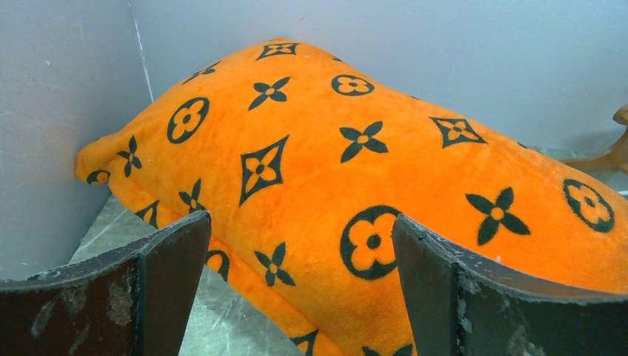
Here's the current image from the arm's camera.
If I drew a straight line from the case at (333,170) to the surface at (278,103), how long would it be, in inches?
Looks like 4.5 in.
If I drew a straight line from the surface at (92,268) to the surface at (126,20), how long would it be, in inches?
Looks like 25.0 in.
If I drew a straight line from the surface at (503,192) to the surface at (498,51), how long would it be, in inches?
Looks like 17.7 in.
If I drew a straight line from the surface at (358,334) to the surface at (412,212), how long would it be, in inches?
Looks like 4.4 in.
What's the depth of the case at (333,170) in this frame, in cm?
30.4 cm, roughly.
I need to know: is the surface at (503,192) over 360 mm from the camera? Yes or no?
No
